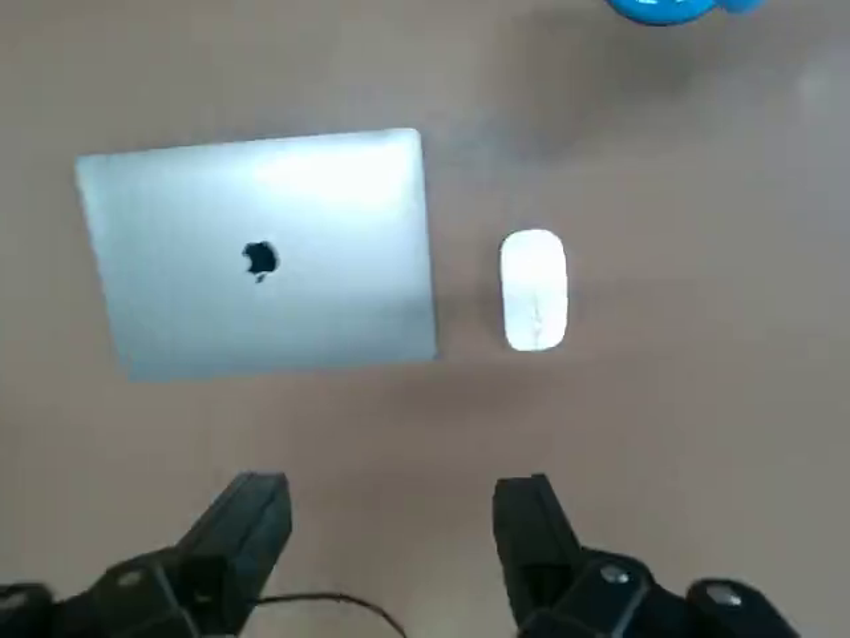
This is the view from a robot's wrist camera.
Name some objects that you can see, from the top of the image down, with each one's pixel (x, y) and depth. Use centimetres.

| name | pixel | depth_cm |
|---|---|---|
| silver laptop | [256, 257] | 46.9 |
| white computer mouse | [533, 262] | 46.6 |

